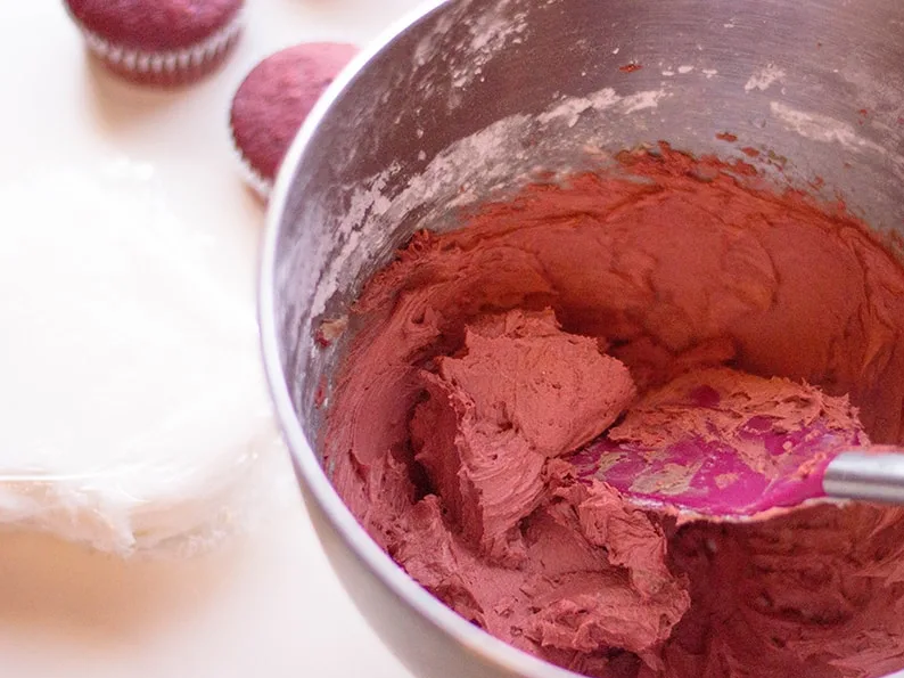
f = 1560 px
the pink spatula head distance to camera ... 42 cm
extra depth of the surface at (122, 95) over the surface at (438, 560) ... 13 cm
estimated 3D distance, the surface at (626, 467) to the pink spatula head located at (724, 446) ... 3 cm
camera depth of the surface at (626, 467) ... 42 cm
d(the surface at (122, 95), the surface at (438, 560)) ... 23 cm
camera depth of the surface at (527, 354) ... 42 cm
